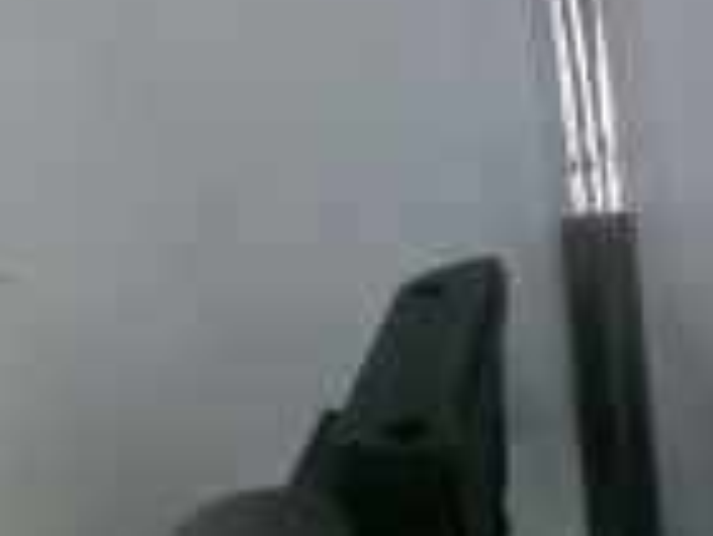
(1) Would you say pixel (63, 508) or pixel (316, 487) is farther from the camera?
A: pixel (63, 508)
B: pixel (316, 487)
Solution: A
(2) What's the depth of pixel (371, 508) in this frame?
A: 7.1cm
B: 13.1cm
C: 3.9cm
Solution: A
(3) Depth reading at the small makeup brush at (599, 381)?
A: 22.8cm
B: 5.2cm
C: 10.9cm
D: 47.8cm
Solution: C
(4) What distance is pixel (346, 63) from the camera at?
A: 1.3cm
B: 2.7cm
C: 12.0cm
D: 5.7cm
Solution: C
